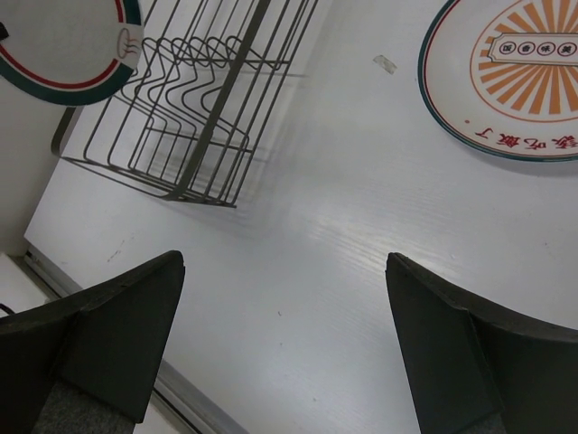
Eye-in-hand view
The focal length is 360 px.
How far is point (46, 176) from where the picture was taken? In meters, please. Roughly 0.644 m
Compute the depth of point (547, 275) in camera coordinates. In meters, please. Roughly 0.249 m
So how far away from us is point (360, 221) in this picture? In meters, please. Roughly 0.328 m
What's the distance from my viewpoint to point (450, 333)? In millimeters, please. Roughly 86 mm
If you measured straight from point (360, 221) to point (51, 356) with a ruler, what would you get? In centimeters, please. Roughly 28.0 cm
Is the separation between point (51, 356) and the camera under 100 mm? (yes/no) Yes
